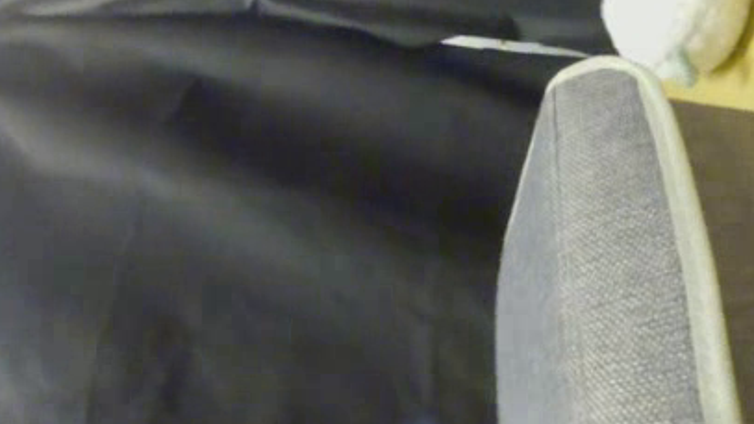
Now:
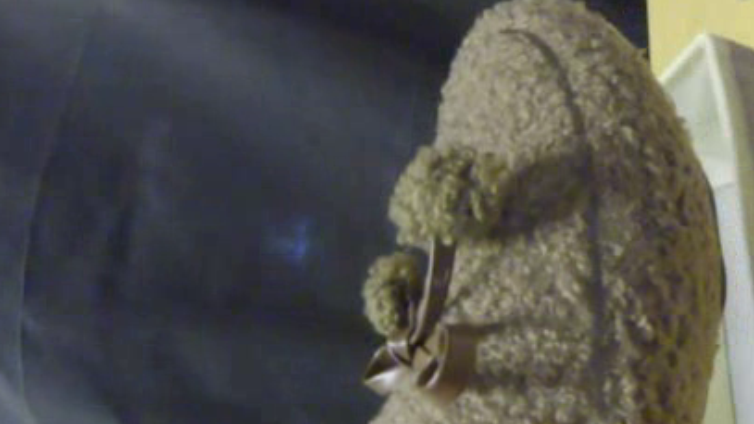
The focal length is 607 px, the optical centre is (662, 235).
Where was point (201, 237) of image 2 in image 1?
[246, 390]
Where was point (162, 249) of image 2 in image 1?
[209, 399]
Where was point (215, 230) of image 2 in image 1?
[259, 383]
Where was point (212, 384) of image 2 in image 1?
out of view
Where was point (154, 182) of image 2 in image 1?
[200, 339]
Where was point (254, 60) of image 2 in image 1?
[285, 227]
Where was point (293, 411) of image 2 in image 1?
out of view
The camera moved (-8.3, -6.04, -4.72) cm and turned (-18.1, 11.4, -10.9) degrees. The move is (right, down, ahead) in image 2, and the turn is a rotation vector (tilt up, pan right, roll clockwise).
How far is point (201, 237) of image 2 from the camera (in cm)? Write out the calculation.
Same point in image 1: (246, 390)
Lens distortion: too large to triangulate
Depth by eye ≈ 46.9 cm
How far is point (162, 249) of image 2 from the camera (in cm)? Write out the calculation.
Same point in image 1: (209, 399)
Lens distortion: too large to triangulate
Depth by eye ≈ 44.3 cm
